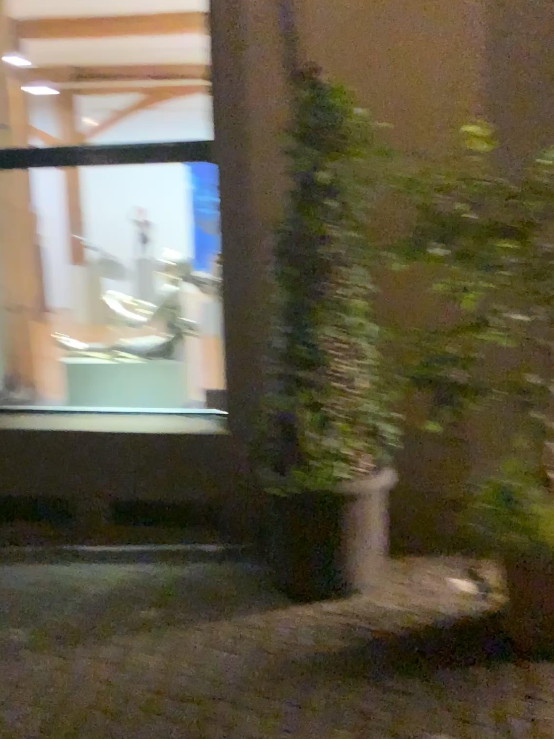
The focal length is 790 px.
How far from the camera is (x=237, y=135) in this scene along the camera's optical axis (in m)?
3.63

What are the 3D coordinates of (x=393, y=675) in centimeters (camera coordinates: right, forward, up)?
(41, 277, -108)

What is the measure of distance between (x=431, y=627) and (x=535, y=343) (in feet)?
4.24

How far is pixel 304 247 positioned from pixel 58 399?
181cm

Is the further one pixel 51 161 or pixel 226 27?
pixel 51 161

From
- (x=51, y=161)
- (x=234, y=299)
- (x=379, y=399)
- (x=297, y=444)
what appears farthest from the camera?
(x=51, y=161)

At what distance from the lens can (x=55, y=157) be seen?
13.0 feet

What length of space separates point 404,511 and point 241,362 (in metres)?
1.04

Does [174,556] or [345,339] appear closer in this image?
[345,339]

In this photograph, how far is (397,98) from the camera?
361cm

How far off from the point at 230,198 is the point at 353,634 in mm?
1974

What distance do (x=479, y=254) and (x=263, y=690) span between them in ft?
5.44

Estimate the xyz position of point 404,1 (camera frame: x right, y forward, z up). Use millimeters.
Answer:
(555, 3508, 1597)

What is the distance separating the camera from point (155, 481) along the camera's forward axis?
13.6 ft

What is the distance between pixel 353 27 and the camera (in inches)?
140

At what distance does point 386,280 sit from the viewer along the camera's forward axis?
3592mm

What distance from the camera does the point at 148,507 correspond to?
4.19 m

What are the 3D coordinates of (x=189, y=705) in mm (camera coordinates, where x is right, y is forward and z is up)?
(-299, 2662, -1142)

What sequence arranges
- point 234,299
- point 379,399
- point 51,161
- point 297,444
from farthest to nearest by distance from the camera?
point 51,161
point 234,299
point 297,444
point 379,399

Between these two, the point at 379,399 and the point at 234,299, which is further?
the point at 234,299

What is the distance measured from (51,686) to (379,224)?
2.26 metres

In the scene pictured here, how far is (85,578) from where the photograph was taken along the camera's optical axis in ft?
12.1

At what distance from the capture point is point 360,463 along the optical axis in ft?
10.7
